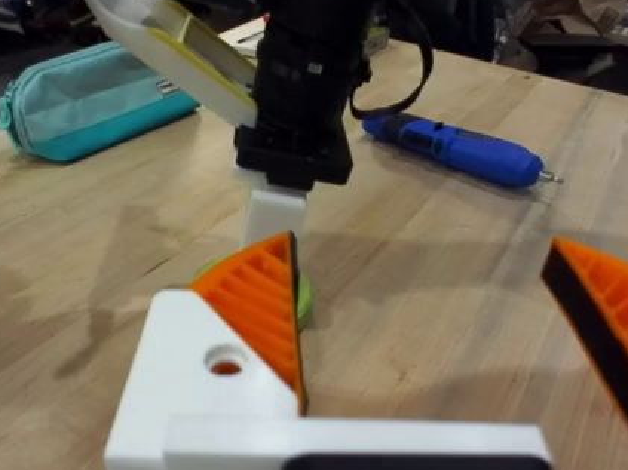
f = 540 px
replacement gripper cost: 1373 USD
- Camera distance of the blue screwdriver at (455,149)?
- Around 580 millimeters.
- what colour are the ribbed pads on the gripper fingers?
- orange
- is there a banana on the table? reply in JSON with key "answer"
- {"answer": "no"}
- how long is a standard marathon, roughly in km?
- about 42.2 km
- Estimate the distance from the camera to the teal pouch at (91,98).
- Around 558 millimeters.
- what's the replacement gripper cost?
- 1373 USD
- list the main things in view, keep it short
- zip pouch, pen-shaped tool, small green item, robot arm, gripper fingers, wooden table
